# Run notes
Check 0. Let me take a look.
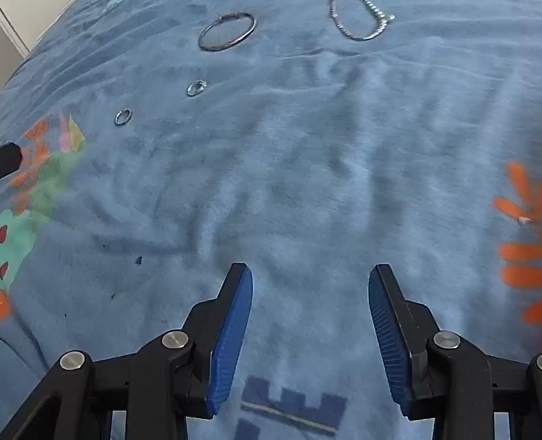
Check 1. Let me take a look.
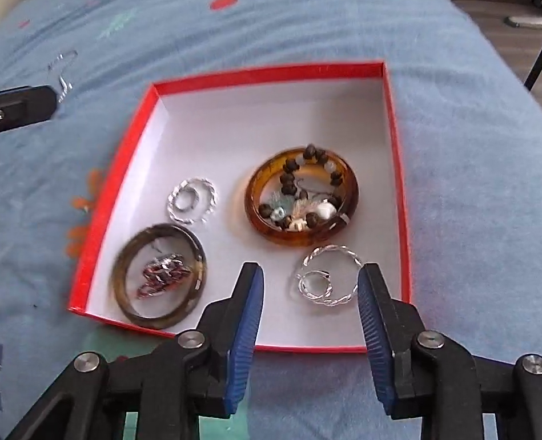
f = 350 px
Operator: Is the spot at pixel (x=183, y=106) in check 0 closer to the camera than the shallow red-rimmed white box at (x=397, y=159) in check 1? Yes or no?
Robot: No
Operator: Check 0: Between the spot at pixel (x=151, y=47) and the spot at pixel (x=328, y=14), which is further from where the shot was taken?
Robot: The spot at pixel (x=151, y=47)
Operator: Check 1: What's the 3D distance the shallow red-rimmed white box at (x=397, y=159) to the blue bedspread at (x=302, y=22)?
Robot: Roughly 25.3 cm
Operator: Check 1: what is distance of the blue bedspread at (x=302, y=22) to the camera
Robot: Roughly 35.9 cm
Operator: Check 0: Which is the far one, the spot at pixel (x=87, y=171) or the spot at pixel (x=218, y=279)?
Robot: The spot at pixel (x=87, y=171)
